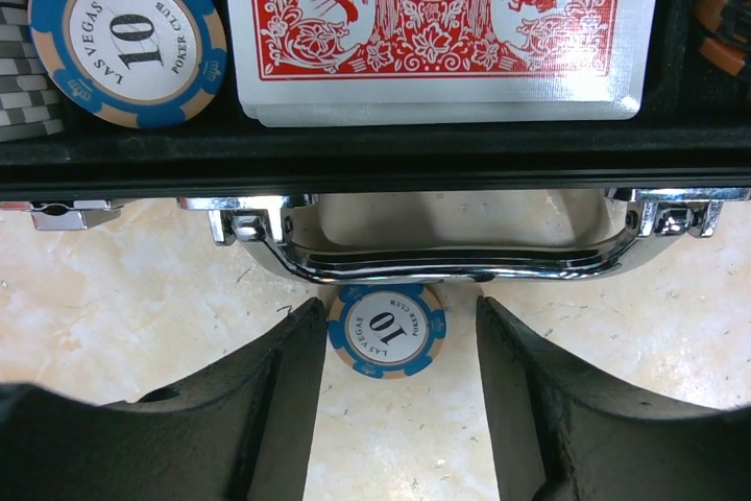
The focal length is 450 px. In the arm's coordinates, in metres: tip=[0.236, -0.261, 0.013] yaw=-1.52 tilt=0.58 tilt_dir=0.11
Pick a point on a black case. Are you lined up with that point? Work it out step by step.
Black case: at (720, 133)
Going straight down, the gripper lands at: (400, 309)
Error right in the picture ~ 0.066 m
Error up in the picture ~ 0.059 m
Picture right, in the arm's axes = (cos(yaw), sin(yaw)) = (cos(-1.52), sin(-1.52)) = (0.051, -0.999)
Picture up, in the arm's axes = (-sin(yaw), cos(yaw)) = (0.999, 0.051)
Move = error right * picture right + error up * picture up = 0.066 * (0.051, -0.999) + 0.059 * (0.999, 0.051) = (0.062, -0.063) m
Target = tip + move = (0.236, -0.261) + (0.062, -0.063) = (0.298, -0.324) m
Length of the move = sqrt(0.062**2 + (-0.063)**2) = 0.088 m
Lined up (within 0.02 m)? 0.088 >= 0.02, so no
